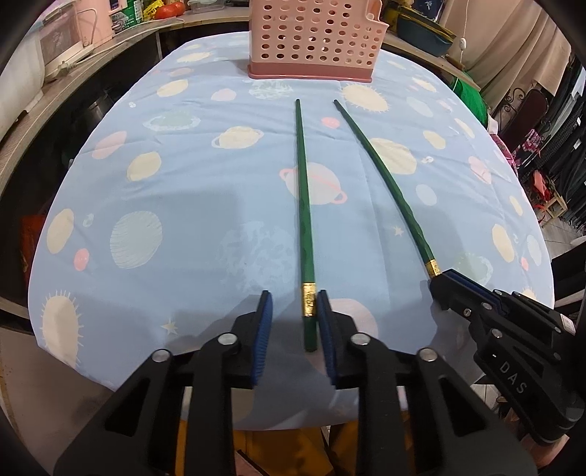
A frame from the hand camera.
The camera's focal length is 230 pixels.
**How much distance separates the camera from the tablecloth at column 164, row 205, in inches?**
roughly 5.7 inches

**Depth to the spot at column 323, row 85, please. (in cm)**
roughly 24.3 centimeters

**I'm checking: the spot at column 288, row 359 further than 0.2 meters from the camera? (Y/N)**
N

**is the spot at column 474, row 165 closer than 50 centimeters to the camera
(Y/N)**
Y

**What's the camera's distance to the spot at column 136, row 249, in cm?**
roughly 12.9 centimeters

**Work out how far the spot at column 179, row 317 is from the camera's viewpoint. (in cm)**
roughly 11.6 centimeters

